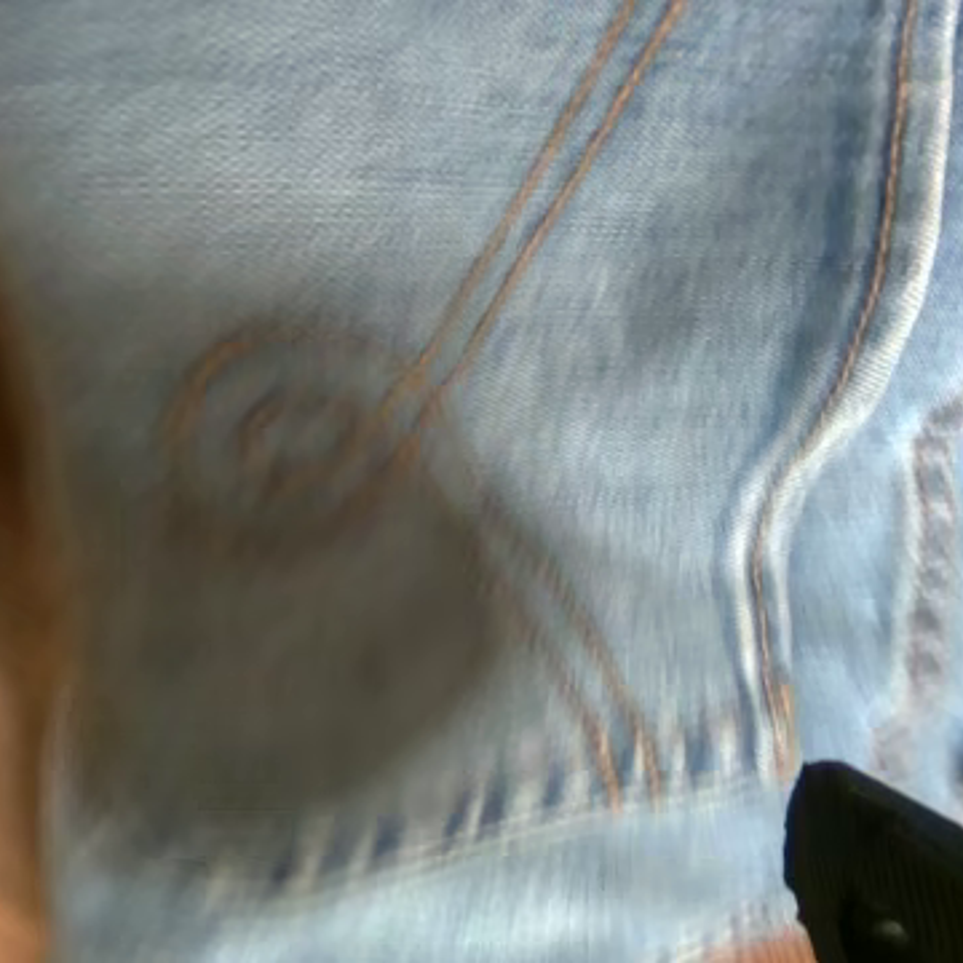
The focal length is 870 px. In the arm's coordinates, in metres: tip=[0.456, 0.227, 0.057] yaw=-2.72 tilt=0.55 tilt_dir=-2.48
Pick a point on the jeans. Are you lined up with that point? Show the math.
Jeans: at (611, 338)
Where the gripper would land: (182, 577)
Gap right in the image ≈ 0.044 m
Gap up in the image ≈ 0.045 m
Image right, in the arm's axes = (cos(yaw), sin(yaw)) = (cos(-2.72), sin(-2.72)) = (-0.912, -0.409)
Image up, in the arm's axes = (-sin(yaw), cos(yaw)) = (0.409, -0.912)
Move = gap right * image right + gap up * image up = 0.044 * (-0.912, -0.409) + 0.045 * (0.409, -0.912) = (-0.022, -0.059) m
Goal = tip + move = (0.456, 0.227) + (-0.022, -0.059) = (0.434, 0.168) m
Distance to move = sqrt((-0.022)^2 + (-0.059)^2) = 0.063 m
Lined up (within 0.02 m)? 0.063 >= 0.02, so no
